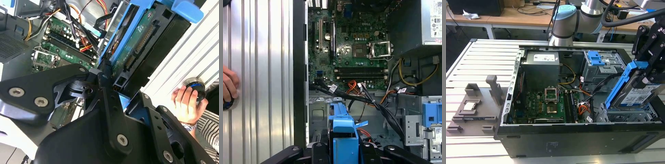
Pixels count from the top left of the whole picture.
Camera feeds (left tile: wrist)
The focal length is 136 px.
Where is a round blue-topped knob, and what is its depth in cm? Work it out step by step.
Location: (197, 87)
Edges: (188, 78), (204, 98)
Span in pixels = √((204 - 188)² + (98 - 78)²) = 26 px
Real span ≈ 7.6 cm
Depth = focal length · real span / span in pixels = 136 · 7.6 / 26 = 39.8 cm
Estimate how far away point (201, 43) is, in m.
0.387
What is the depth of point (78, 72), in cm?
10.5
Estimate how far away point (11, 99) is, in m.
0.059
